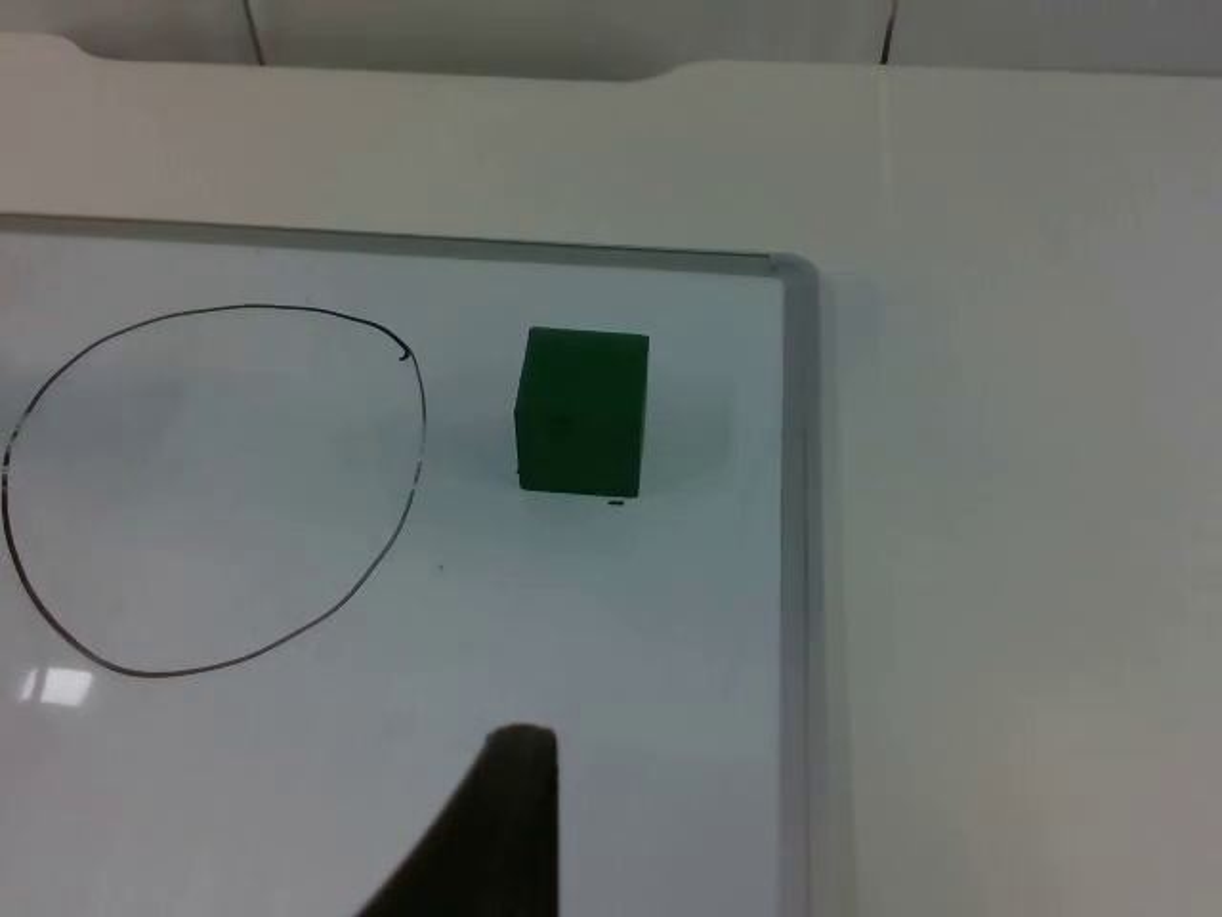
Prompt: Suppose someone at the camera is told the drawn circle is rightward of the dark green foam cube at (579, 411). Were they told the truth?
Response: No

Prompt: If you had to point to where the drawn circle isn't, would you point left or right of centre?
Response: Right

